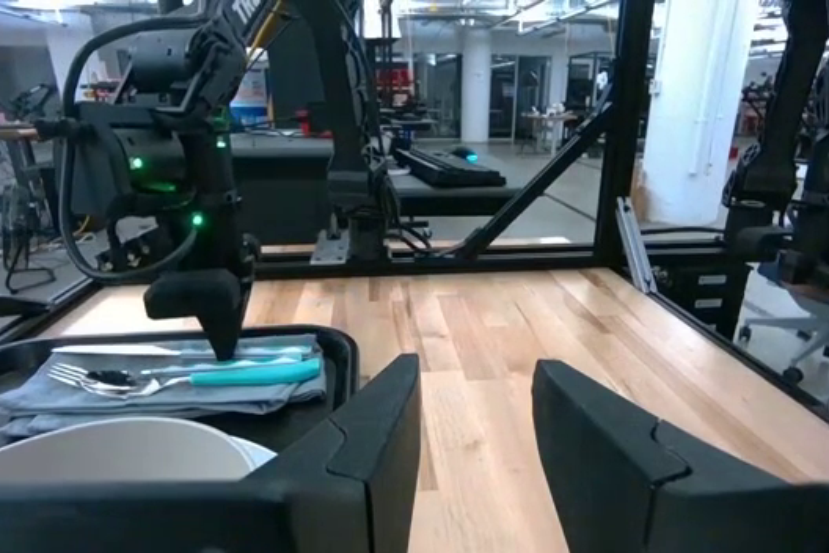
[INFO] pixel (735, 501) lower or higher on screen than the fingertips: lower
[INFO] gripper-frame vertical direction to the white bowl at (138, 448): down
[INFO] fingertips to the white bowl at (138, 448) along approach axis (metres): 0.13
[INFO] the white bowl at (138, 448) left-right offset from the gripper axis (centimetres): left 17
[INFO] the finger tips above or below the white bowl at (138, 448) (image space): above
